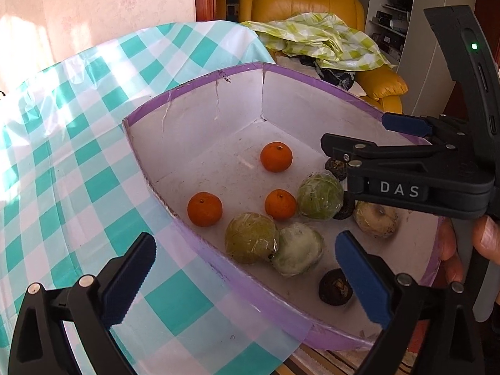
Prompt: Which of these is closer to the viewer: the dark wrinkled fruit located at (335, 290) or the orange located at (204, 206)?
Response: the dark wrinkled fruit

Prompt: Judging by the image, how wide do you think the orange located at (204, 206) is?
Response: 4.1cm

